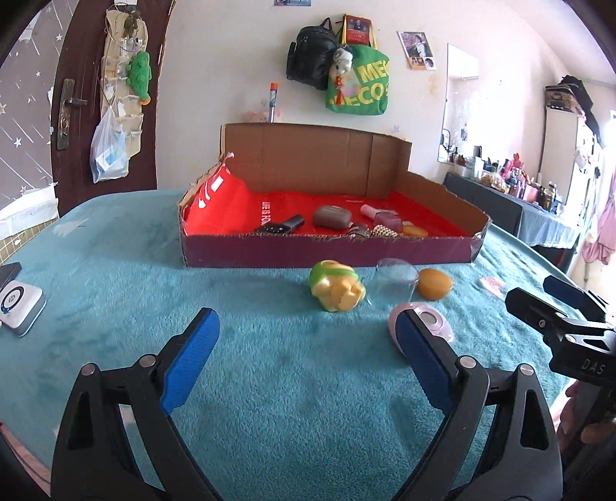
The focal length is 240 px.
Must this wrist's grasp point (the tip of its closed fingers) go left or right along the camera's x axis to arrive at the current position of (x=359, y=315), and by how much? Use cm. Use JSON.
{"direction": "right", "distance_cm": 4.3}

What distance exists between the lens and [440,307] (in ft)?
0.625

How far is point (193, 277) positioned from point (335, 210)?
0.666 feet

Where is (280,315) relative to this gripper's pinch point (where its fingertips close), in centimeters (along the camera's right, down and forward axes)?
(-1.9, 1.7, 4.2)

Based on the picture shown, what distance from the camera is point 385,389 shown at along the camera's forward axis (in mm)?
118

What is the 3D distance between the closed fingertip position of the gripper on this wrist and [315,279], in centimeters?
4.5

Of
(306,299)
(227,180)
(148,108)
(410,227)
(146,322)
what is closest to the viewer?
(146,322)

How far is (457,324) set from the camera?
169 mm

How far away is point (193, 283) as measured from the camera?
19.2 cm

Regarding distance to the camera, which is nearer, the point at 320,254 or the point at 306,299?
the point at 306,299

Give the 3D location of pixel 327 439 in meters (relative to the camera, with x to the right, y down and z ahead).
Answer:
(0.010, 0.097, 0.089)

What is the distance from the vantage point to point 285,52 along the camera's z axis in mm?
957

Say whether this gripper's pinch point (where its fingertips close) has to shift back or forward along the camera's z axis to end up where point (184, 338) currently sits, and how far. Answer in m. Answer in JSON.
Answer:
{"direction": "back", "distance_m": 0.050}

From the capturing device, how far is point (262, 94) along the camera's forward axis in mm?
1068

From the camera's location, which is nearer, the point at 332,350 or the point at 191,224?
the point at 332,350

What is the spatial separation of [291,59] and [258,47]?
23.0 cm

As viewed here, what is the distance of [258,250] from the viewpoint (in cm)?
20.8

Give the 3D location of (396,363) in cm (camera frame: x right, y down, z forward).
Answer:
(6.0, 7.8, 13.6)

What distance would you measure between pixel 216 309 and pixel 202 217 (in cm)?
12.3

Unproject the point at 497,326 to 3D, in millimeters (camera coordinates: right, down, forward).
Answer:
(182, 77, 161)

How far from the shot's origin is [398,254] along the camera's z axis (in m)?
0.236

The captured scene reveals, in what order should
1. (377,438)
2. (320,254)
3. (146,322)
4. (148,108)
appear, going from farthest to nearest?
(148,108), (320,254), (146,322), (377,438)

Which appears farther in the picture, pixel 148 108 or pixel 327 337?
pixel 148 108

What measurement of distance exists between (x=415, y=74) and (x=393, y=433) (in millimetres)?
1592

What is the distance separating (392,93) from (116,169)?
4.710 feet

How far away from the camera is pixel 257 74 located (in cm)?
100.8

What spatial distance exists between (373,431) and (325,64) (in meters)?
1.234
